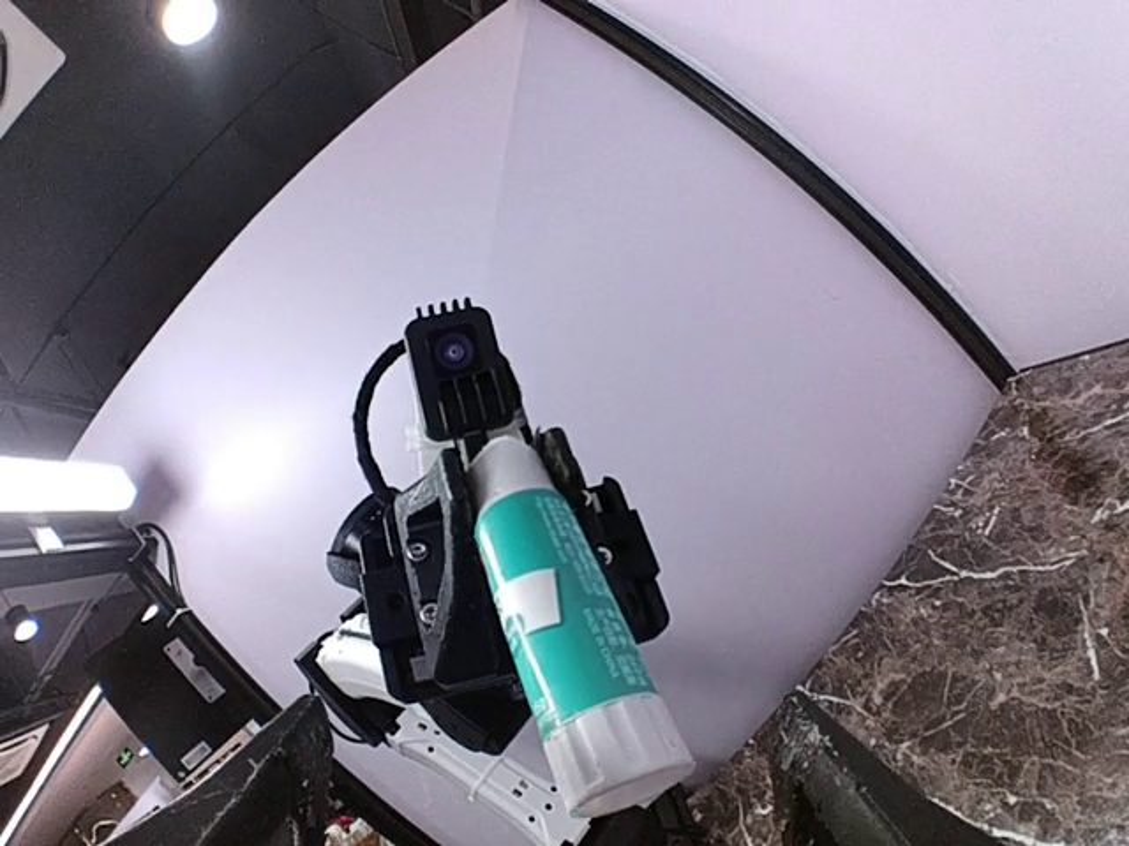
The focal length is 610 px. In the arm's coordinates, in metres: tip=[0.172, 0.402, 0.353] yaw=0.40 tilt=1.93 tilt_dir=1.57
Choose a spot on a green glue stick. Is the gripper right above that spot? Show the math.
Green glue stick: at (618, 753)
Where the gripper would land: (555, 736)
Offset right in the picture ≈ 0.007 m
Offset up in the picture ≈ -0.005 m
Picture right, in the arm's axes = (cos(yaw), sin(yaw)) = (cos(0.40), sin(0.40)) = (0.921, 0.389)
Picture up, in the arm's axes = (-sin(yaw), cos(yaw)) = (-0.389, 0.921)
Move = offset right * picture right + offset up * picture up = 0.007 * (0.921, 0.389) + (-0.005) * (-0.389, 0.921) = (0.008, -0.002) m
New position = tip + move = (0.172, 0.402) + (0.008, -0.002) = (0.180, 0.400) m
Distance to move = sqrt(0.008^2 + (-0.002)^2) = 0.008 m
Lined up (within 0.02 m)? 0.008 < 0.02, so yes
